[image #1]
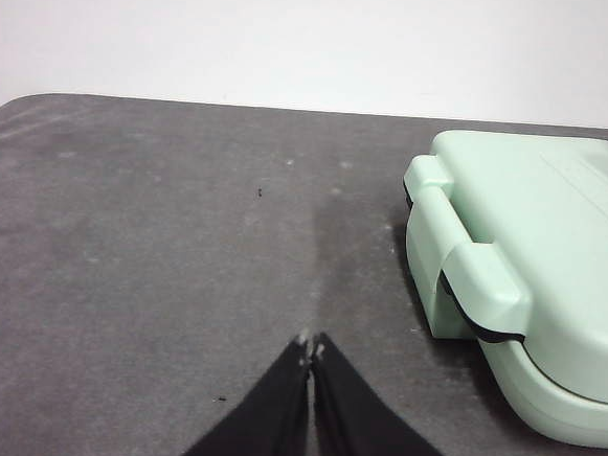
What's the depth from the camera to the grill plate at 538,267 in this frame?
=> ~226 mm.
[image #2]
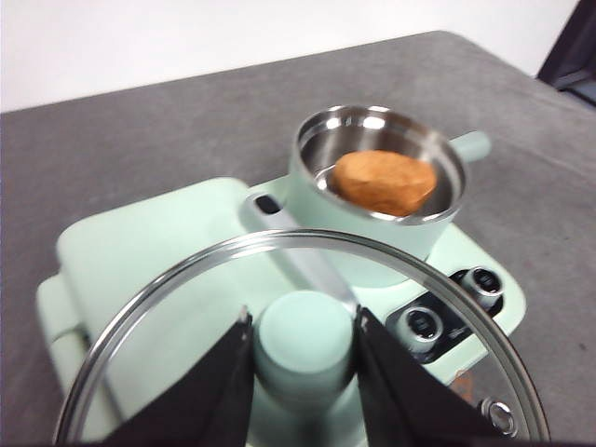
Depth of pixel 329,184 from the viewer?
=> ~416 mm.
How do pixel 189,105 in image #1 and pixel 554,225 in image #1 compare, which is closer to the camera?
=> Pixel 554,225 in image #1.
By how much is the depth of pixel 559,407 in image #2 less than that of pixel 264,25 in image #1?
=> 254 mm.
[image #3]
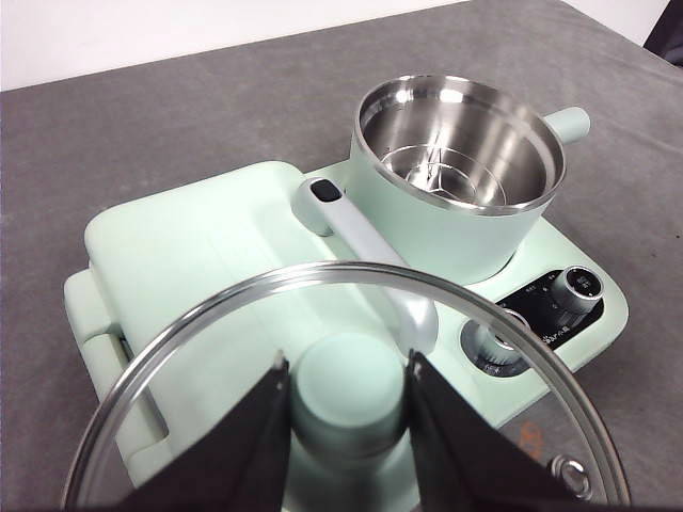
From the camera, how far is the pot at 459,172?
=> ~423 mm.
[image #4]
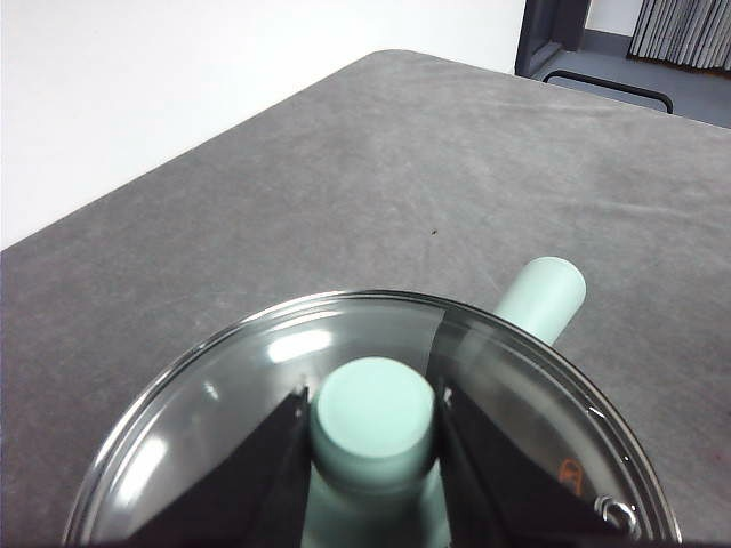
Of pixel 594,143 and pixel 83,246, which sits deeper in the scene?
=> Pixel 594,143.
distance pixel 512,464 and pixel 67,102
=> ~487 mm.
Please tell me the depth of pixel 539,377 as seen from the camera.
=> ~183 mm.
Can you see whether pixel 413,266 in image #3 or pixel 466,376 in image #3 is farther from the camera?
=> Pixel 413,266 in image #3.
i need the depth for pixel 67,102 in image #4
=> ~440 mm.
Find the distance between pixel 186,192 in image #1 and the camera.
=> ~450 mm.
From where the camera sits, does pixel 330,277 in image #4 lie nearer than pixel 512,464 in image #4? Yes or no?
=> No.
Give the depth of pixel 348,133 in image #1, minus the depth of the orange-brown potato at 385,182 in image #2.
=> 265 mm.
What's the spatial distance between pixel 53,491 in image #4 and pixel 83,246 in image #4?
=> ~222 mm.
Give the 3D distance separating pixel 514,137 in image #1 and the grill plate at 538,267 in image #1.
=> ~190 mm.
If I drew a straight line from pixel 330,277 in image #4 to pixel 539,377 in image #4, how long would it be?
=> ~254 mm.
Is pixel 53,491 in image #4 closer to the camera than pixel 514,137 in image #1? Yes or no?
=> Yes.
